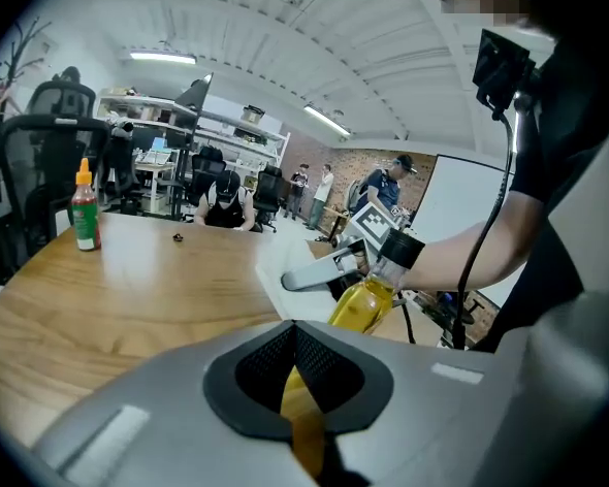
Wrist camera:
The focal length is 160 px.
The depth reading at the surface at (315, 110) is 242 cm.
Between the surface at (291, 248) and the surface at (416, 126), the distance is 365 cm.
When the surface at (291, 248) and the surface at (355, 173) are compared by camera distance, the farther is the surface at (355, 173).
